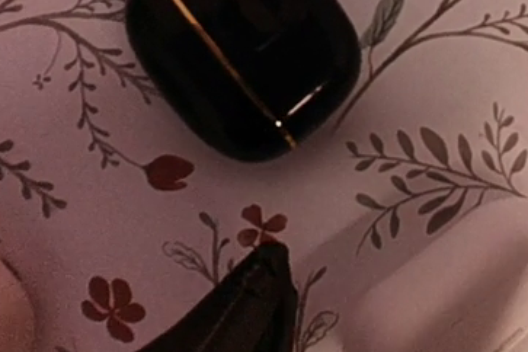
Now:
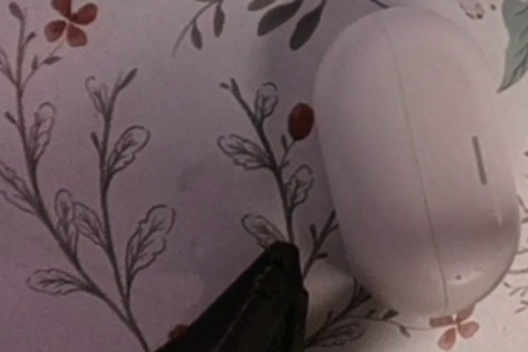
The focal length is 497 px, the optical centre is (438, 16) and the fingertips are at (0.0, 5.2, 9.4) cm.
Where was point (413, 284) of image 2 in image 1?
out of view
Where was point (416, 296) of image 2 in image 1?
out of view
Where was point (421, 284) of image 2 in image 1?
out of view
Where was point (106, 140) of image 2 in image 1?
[301, 322]
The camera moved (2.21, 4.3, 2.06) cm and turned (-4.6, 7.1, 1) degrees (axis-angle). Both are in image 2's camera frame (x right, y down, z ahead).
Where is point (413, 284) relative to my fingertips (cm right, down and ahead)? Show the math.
Match in image 1: out of view, so can't triangulate
Depth by eye ≈ 8.5 cm
Right of the camera ≈ -0.5 cm
Down from the camera ≈ 5.1 cm
From the fingertips = (right, down, depth) − fingertips = (-0.5, 5.1, 8.5) − (0.0, 5.2, 9.4) = (-0.5, -0.1, -0.9) cm
Would the fingertips close on that exact spot? yes
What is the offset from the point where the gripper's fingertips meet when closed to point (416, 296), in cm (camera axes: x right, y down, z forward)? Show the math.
Match in image 1: out of view, so can't triangulate
Depth by eye ≈ 8.5 cm
Right of the camera ≈ -0.4 cm
Down from the camera ≈ 5.4 cm
From the fingertips = (right, down, depth) − fingertips = (-0.4, 5.4, 8.5) − (0.0, 5.2, 9.4) = (-0.4, 0.2, -0.9) cm
Would the fingertips close on that exact spot? yes
